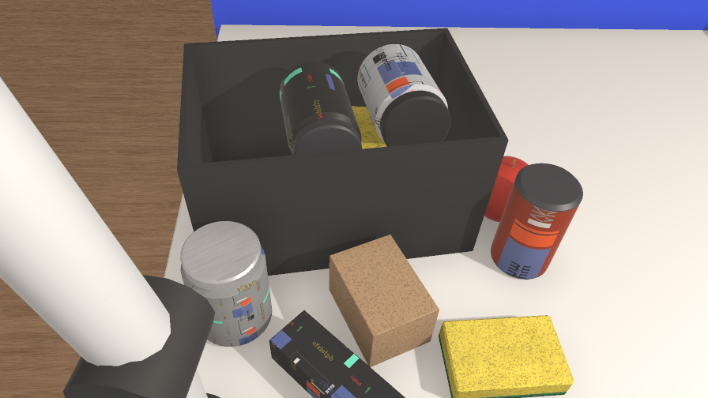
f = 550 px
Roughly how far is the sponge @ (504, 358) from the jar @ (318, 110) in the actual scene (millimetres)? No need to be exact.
292
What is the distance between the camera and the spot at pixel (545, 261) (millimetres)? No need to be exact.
593
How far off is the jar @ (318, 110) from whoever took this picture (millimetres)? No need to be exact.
526
